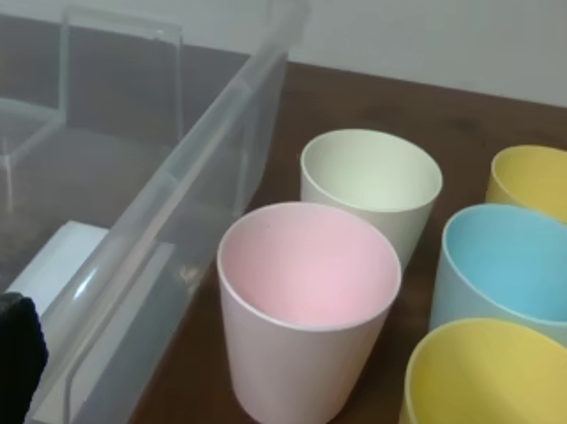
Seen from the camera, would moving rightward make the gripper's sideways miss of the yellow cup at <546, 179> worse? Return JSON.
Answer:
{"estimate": "no"}
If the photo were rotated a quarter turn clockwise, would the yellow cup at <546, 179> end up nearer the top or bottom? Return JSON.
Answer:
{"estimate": "bottom"}
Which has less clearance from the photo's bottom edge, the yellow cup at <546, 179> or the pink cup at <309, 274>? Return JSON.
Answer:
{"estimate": "the pink cup"}
